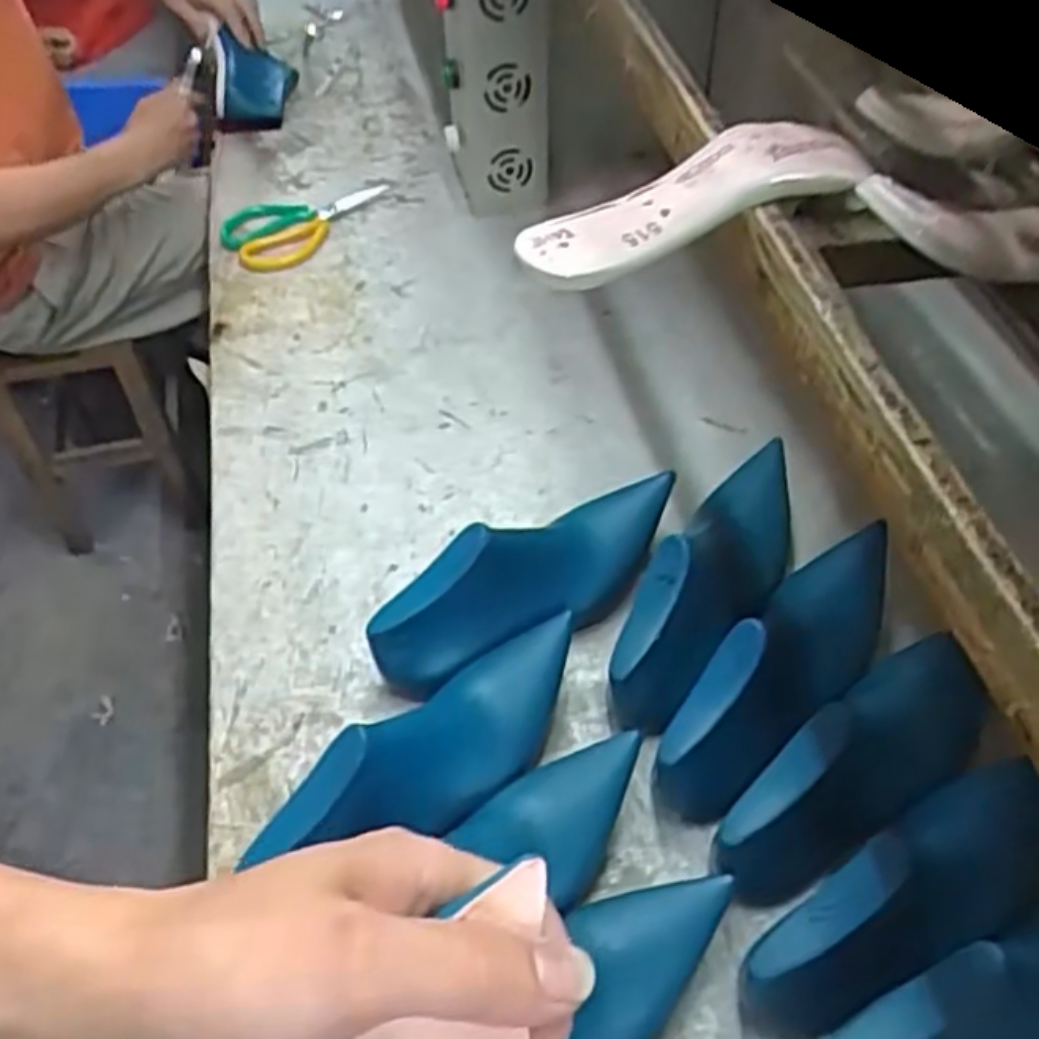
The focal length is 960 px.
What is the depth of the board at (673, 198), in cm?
48.1
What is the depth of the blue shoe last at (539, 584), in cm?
69.3
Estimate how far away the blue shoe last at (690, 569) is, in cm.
68.1
